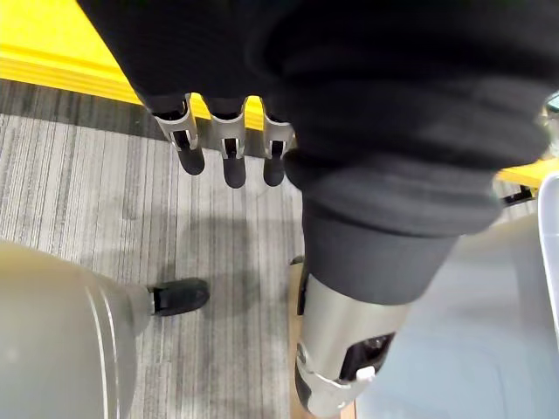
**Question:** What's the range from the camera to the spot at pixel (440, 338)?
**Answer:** 292 millimeters

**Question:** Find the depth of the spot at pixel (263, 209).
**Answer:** 679 millimeters

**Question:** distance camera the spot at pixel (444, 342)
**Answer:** 287 millimeters

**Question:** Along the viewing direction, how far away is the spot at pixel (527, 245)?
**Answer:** 210 millimeters

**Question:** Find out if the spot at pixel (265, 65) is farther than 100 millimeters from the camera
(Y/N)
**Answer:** N

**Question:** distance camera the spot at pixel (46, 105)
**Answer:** 552 millimeters

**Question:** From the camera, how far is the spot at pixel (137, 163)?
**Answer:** 590 millimeters

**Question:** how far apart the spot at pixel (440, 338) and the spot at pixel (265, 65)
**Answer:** 338 millimeters

